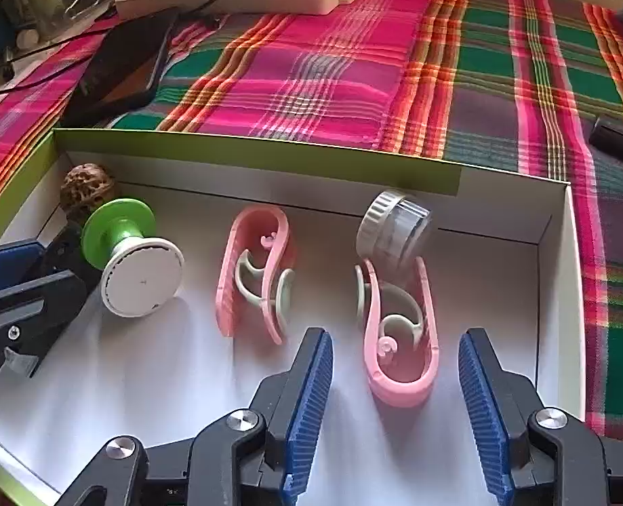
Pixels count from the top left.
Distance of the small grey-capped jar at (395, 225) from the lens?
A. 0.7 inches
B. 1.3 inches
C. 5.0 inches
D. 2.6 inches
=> C
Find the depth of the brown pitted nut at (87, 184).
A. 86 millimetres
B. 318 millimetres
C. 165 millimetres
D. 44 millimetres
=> C
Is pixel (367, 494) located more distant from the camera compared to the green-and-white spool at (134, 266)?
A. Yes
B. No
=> B
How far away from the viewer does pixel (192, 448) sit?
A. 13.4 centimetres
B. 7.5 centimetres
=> B
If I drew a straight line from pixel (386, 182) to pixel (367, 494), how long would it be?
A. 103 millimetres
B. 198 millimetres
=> A
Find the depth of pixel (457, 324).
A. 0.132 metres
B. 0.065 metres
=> A
